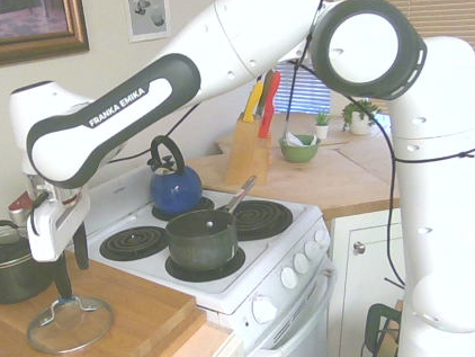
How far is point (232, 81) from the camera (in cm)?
57.7
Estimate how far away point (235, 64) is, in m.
0.559
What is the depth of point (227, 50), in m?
0.549
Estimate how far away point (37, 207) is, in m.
0.672
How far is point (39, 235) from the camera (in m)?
0.679
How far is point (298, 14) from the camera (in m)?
0.531
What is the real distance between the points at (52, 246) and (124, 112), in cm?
25.4
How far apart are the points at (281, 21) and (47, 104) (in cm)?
35.5
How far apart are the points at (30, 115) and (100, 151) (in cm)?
15.9
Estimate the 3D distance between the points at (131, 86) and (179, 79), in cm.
6.0
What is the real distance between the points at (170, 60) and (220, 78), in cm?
6.7
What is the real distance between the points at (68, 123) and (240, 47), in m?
0.234
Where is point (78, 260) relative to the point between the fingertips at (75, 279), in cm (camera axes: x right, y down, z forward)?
-0.4, -3.1, 3.0
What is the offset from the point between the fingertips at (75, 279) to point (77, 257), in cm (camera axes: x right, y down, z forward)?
-0.5, -3.8, 2.8
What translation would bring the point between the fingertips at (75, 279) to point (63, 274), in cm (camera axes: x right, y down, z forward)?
-0.2, -2.1, -6.9
